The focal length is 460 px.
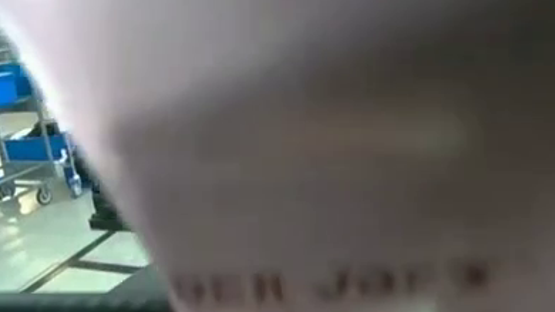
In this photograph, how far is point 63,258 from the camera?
8.587ft

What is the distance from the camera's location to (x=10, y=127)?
363.5 cm

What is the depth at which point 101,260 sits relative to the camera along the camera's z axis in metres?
2.55

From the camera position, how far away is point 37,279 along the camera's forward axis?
2430mm

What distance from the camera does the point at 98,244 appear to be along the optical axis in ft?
8.97

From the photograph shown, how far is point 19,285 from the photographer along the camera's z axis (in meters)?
2.39
